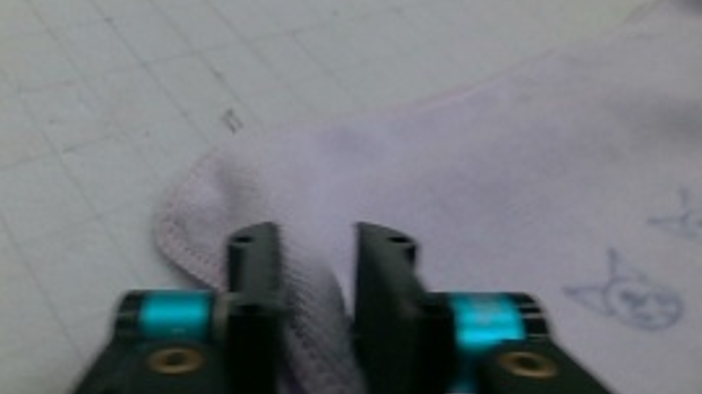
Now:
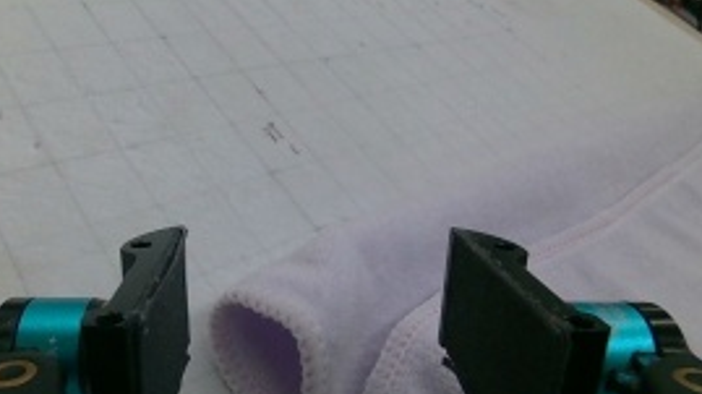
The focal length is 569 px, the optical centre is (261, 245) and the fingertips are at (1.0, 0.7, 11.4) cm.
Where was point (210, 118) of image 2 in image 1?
[159, 110]
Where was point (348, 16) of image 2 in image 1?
out of view
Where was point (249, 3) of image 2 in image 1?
out of view
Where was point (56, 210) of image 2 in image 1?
out of view
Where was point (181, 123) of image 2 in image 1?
[126, 118]
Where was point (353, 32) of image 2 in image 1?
out of view
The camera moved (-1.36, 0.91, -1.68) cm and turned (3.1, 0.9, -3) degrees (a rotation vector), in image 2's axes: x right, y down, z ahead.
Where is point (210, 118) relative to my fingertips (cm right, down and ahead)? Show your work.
Same point in image 1: (159, 110)
Lens distortion: small
With the camera's turn undone = (159, 110) rotated by (-3.1, -0.9, 3) degrees = (157, 136)
Disparity in x = 157 − 210 = -53 px
Pixels from centre = 157 − 261 = -104 px
Depth = (focal length × move right − pixels from centre × move ahead) / disparity = (569 × (-1.36) − (-104) × (-1.68)) / (-53) = (-773.84 − 174.72) / (-53) = -948.56 / (-53) = 17.9 cm
Right of the camera = (x − centre x) × depth / focal length = (210 − 261) × 17.9 / 569 = -1.6 cm
Down from the camera = (y − centre y) × depth / focal length = (118 − 245) × 17.9 / 569 = -4.0 cm
From the fingertips = (right, down, depth) − fingertips = (-1.6, -4.0, 17.9) − (1.0, 0.7, 11.4) = (-2.6, -4.7, 6.5) cm
If I closed now, would that point be between the fingertips? no
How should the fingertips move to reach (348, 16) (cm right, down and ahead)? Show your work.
Same point in image 1: out of view, so can't triangulate
Depth by eye ≈ 25.6 cm
Right of the camera = (x − centre x) × depth / focal length = (348 − 261) × 25.6 / 569 = 3.9 cm
Down from the camera = (y − centre y) × depth / focal length = (16 − 245) × 25.6 / 569 = -10.3 cm
From the fingertips = (right, down, depth) − fingertips = (3.9, -10.3, 25.6) − (1.0, 0.7, 11.4) = (2.9, -11.0, 14.2) cm
If I closed now, would that point be between the fingertips? no
